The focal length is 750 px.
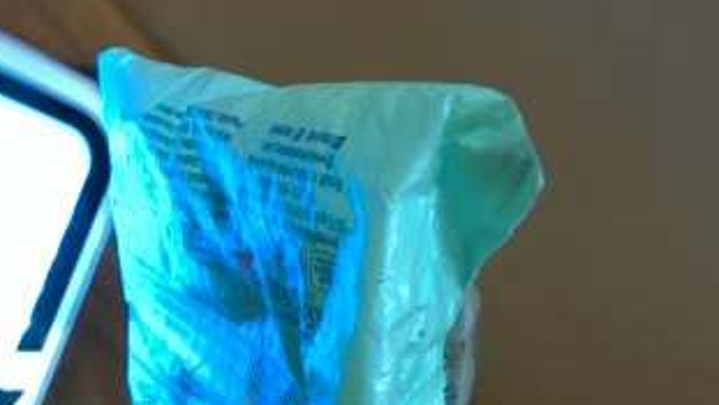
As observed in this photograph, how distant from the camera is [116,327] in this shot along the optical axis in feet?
0.96

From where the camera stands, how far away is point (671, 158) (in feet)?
0.88

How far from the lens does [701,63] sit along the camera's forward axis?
23.6cm

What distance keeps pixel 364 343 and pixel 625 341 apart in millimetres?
298

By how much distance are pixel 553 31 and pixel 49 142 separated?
161 mm

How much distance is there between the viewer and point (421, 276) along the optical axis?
0.09 m

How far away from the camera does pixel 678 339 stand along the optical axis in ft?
1.11

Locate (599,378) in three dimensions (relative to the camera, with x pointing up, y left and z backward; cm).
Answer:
(-8.9, -12.2, -38.4)

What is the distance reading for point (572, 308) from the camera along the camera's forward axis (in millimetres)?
352

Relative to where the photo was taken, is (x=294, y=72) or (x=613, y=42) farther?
(x=294, y=72)

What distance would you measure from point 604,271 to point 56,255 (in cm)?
22.7

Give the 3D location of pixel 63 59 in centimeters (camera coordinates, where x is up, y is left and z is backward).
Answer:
(5.7, 11.8, -29.4)

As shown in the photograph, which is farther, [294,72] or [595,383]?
[595,383]

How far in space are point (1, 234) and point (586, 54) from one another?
18.6 cm

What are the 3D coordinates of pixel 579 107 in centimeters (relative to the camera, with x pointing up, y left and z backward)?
(3.4, -7.8, -26.7)

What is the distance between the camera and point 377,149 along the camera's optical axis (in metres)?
0.09

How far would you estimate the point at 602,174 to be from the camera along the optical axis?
0.29m

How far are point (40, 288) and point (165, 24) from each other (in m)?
0.16

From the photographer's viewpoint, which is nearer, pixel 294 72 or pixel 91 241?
pixel 91 241

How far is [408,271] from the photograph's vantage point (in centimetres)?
9.0

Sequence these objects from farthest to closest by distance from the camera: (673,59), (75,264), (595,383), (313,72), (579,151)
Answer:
(595,383)
(313,72)
(579,151)
(673,59)
(75,264)

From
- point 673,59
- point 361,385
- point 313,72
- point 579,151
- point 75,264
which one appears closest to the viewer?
point 361,385

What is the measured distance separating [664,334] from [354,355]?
0.29 m
